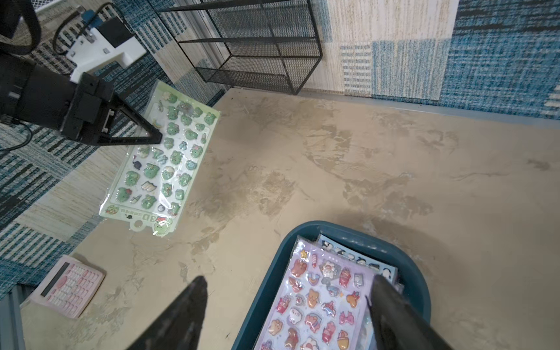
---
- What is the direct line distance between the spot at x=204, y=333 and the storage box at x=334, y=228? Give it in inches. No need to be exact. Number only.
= 9
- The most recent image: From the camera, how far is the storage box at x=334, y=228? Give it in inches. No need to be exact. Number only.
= 11
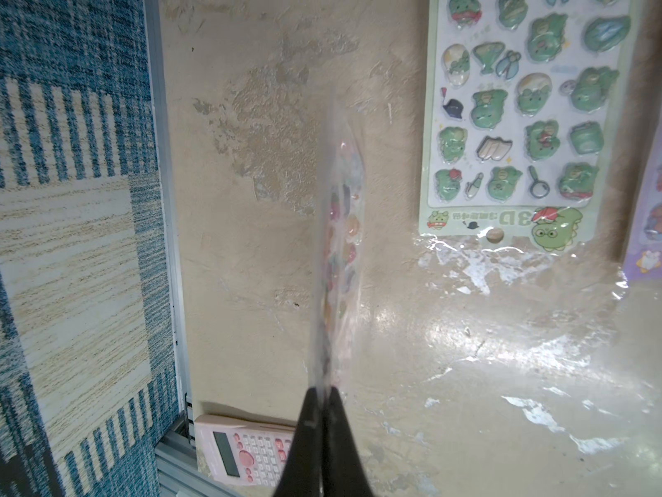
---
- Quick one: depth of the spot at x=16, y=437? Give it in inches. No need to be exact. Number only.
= 9
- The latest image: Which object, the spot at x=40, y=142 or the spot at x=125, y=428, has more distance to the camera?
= spot at x=125, y=428
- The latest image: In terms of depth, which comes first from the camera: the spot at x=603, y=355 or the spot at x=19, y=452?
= spot at x=603, y=355
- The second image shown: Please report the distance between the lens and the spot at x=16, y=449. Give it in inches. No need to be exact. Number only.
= 9
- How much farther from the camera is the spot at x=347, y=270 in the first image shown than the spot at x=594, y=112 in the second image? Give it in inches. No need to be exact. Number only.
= 4
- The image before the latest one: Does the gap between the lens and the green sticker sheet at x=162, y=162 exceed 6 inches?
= Yes
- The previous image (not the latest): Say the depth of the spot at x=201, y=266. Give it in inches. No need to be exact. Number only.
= 15
